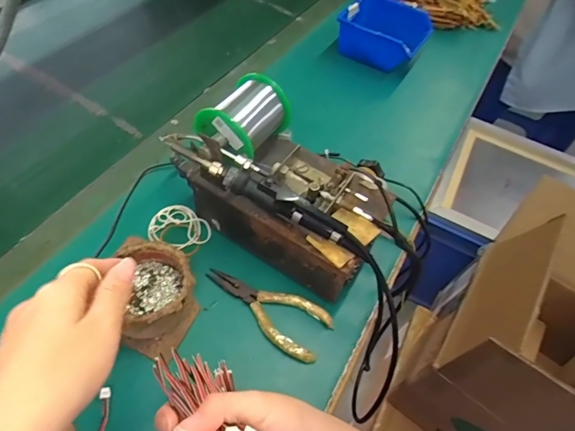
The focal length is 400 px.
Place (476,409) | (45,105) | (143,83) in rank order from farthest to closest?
1. (476,409)
2. (143,83)
3. (45,105)

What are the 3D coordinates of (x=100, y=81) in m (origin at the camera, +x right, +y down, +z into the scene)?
(-0.282, -0.202, 0.568)

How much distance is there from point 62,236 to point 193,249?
141 mm

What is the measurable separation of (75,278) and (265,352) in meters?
0.20

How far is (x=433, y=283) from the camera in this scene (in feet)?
3.85

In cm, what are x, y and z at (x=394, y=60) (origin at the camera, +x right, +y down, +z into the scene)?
(16.7, -24.7, 63.9)

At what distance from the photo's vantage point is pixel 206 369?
0.947ft

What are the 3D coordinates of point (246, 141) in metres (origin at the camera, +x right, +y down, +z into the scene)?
(-0.039, -0.068, 0.357)

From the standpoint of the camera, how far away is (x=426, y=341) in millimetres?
803

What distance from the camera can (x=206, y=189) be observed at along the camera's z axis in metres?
0.39

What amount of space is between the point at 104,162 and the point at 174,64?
0.769 feet

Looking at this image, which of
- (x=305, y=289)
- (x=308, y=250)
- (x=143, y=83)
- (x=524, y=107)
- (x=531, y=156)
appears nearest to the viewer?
(x=308, y=250)

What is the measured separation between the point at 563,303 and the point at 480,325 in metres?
0.19

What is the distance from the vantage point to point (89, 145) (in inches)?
19.55

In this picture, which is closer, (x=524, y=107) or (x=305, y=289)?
(x=305, y=289)

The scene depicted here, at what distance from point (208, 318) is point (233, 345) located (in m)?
0.04

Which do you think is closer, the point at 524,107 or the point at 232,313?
the point at 232,313

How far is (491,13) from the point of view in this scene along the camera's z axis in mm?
823

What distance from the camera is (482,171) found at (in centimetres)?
118.6

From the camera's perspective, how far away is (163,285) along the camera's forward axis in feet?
1.27

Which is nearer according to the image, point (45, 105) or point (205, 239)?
point (205, 239)

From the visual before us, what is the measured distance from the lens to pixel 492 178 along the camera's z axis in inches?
46.32

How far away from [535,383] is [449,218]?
0.44 metres
